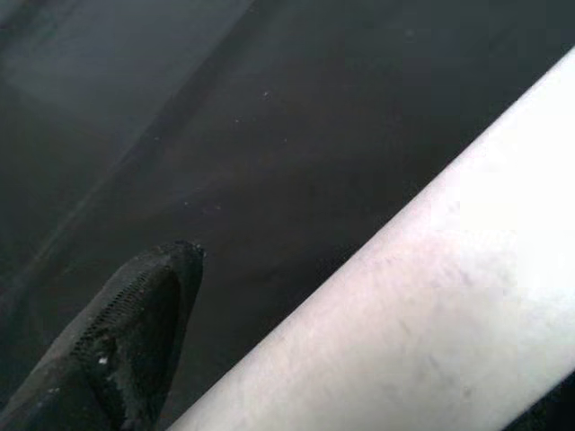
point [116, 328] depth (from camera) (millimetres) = 63
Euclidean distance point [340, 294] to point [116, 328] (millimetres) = 40
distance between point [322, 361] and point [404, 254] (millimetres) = 23
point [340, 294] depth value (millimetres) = 69
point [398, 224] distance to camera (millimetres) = 72
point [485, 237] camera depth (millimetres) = 59
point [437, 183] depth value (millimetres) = 72
